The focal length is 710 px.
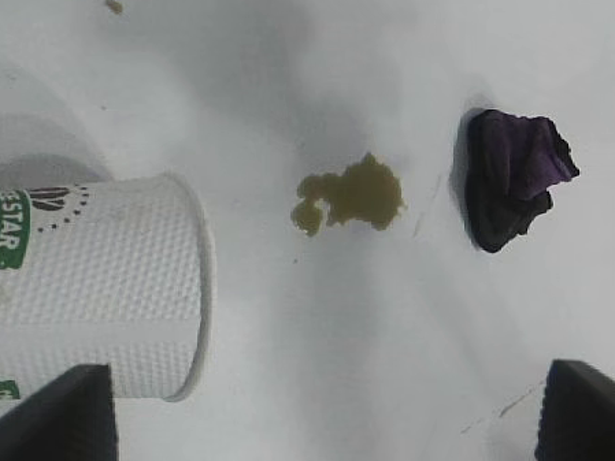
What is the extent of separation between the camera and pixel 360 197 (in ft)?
1.28

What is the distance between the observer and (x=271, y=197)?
359mm

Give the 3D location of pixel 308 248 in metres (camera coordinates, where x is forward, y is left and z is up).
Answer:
(0.376, -0.001, -0.010)

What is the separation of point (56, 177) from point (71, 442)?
0.679 ft

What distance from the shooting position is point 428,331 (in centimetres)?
45.5

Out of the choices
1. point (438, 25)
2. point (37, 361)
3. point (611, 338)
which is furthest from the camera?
point (611, 338)

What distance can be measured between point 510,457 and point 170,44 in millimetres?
404

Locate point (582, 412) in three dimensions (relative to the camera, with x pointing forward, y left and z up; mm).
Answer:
(105, -42, -28)

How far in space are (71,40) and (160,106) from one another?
0.04 meters

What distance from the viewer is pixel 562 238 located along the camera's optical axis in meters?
0.55

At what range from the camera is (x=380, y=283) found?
414 mm

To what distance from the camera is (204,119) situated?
13.08 inches

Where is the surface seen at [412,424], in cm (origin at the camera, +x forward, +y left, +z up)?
(45.6, -6.9, -12.7)

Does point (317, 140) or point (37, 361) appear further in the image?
point (317, 140)

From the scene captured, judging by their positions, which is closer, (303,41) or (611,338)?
(303,41)

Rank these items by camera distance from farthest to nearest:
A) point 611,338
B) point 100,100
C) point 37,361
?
point 611,338, point 100,100, point 37,361

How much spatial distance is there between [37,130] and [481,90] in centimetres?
27.8

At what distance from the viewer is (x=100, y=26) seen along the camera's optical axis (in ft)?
0.98

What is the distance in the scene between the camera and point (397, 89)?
0.40 m

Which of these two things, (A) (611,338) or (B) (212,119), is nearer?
(B) (212,119)

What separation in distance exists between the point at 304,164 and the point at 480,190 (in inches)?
4.70

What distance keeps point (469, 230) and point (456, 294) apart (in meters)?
0.04

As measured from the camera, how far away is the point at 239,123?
13.54 inches
